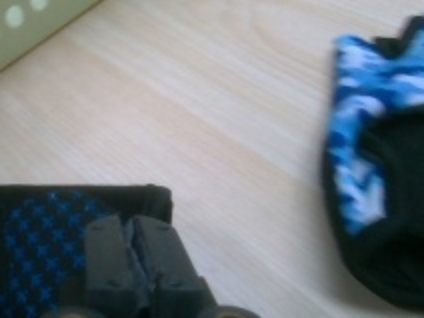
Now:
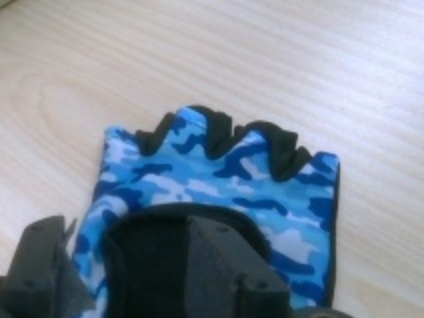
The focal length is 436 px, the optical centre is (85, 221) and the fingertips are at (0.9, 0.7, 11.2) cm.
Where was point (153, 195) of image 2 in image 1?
[409, 95]
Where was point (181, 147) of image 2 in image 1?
out of view
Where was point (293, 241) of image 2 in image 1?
out of view
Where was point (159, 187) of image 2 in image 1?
[415, 86]
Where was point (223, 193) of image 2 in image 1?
out of view
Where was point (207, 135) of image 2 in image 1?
out of view
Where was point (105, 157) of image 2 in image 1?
[339, 63]
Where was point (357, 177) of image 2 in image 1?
out of view
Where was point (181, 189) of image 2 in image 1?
out of view
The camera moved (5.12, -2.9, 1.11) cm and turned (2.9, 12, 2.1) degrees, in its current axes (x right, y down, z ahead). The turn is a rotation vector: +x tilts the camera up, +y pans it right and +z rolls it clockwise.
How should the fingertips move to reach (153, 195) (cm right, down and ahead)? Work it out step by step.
Match in image 1: (409, 95)
Lens distortion: small
Corrected for the turn = (409, 95) rotated by (-2.9, -12, -2.1) degrees = (278, 123)
Shift in x = 278 - 153 = 125 px
Pixels from centre = 278 - 85 = 193 px
Depth = (focal length * move right - pixels from centre * move ahead) / shift = (436 * 5.12 - 193 * 1.11) / 125 = (2232.32 - 214.23) / 125 = 2018.09 / 125 = 16.1 cm
Right of the camera = (x - centre x) * depth / focal length = (153 - 85) * 16.1 / 436 = 2.5 cm
Down from the camera = (y - centre y) * depth / focal length = (195 - 221) * 16.1 / 436 = -1.0 cm
Offset = (right, down, depth) - fingertips = (2.5, -1.0, 16.1) - (0.9, 0.7, 11.2) = (1.6, -1.7, 4.9) cm
If I closed now, would that point be between the fingertips? no
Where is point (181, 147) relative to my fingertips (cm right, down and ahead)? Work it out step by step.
Match in image 1: out of view, so can't triangulate
Estimated depth: about 17.0 cm
Right of the camera = (x - centre x) * depth / focal length = (181 - 85) * 17.0 / 436 = 3.7 cm
Down from the camera = (y - centre y) * depth / focal length = (147 - 221) * 17.0 / 436 = -2.9 cm
Offset = (right, down, depth) - fingertips = (3.7, -2.9, 17.0) - (0.9, 0.7, 11.2) = (2.8, -3.6, 5.8) cm
If I closed now, would that point be between the fingertips? no
